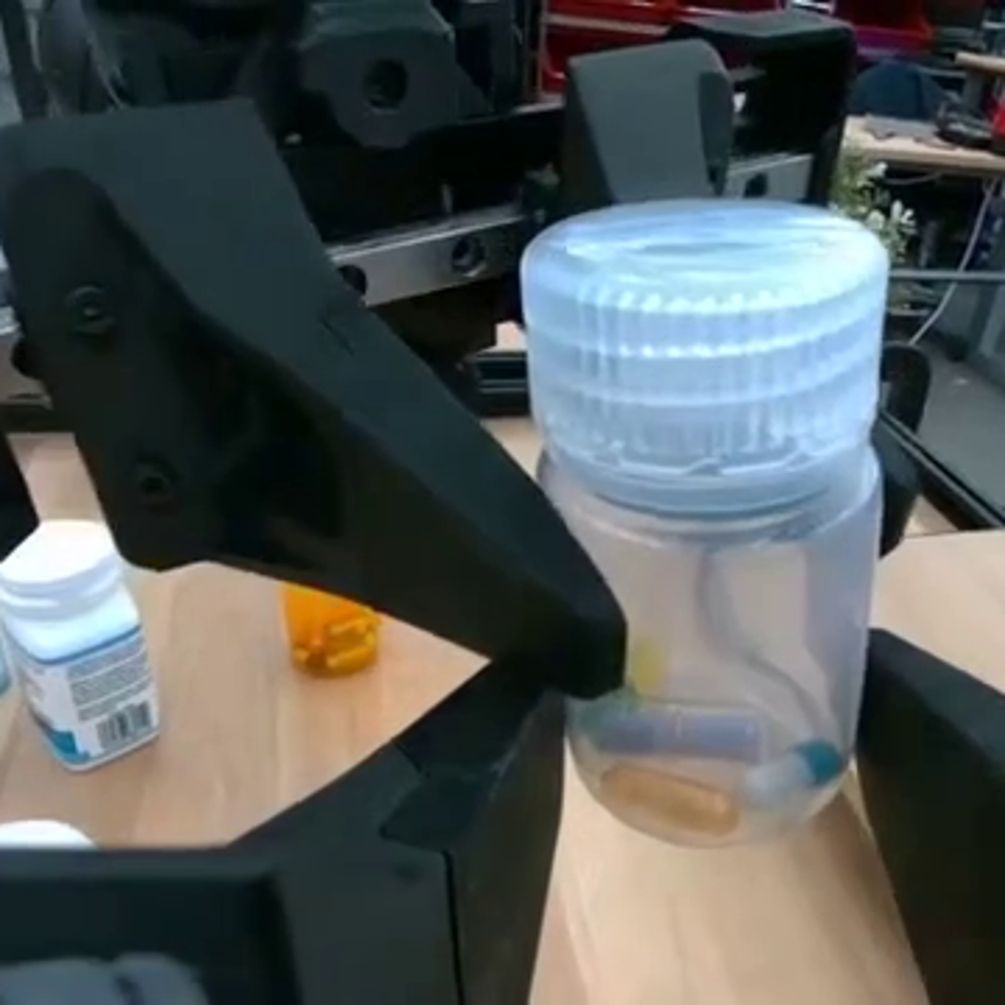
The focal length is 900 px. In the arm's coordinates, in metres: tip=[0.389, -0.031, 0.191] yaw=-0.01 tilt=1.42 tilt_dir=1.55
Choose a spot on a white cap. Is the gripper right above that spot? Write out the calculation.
White cap: pixel (707, 297)
Spot straight below the gripper: (702, 658)
Gap right in the image ≈ -0.007 m
Gap up in the image ≈ -0.013 m (as if seen from straight overhead; perspective puts the point's pixel above the landing spot)
Image right, in the arm's axes = (cos(yaw), sin(yaw)) = (cos(-0.01), sin(-0.01)) = (1.000, -0.010)
Image up, in the arm's axes = (-sin(yaw), cos(yaw)) = (0.010, 1.000)
Move = gap right × image right + gap up × image up = -0.007 × (1.000, -0.010) + (-0.013) × (0.010, 1.000) = (-0.007, -0.013) m
New position = tip + move = (0.389, -0.031) + (-0.007, -0.013) = (0.382, -0.044) m
Length of the move = √((-0.007)² + (-0.013)²) = 0.015 m
Lined up (within 0.02 m)? 0.015 < 0.02, so yes
